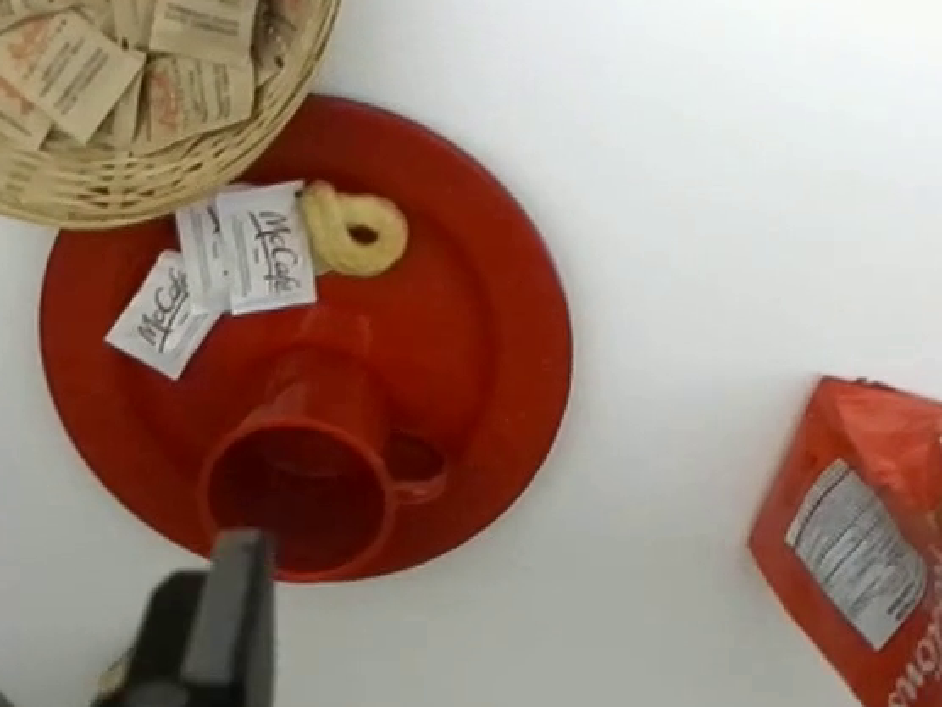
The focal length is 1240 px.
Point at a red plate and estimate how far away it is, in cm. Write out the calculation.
Location: (451, 322)
Endpoints: (100, 478), (540, 238)
Apparent size = √((540 − 100)² + (478 − 238)²) = 501 px
Physical size ≈ 26.5 cm
Distance from the camera = focal length × physical size ÷ apparent size = 1240 × 26.5 ÷ 501 = 65.6 cm
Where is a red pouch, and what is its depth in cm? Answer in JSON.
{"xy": [866, 523], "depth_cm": 56.3}
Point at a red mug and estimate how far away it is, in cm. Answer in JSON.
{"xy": [315, 472], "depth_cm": 61.3}
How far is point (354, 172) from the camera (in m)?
0.569
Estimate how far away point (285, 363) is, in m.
0.612
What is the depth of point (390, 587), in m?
0.700
